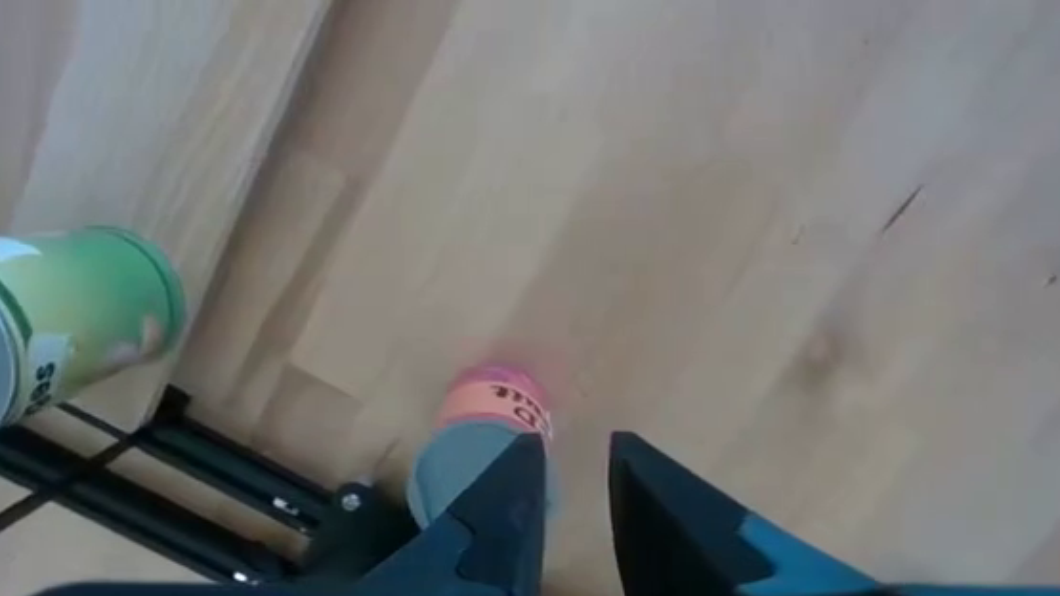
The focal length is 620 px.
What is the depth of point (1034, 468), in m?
0.344
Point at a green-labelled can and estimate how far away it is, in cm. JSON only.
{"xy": [39, 312], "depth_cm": 20.2}
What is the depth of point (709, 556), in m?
0.063
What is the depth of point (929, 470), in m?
0.346
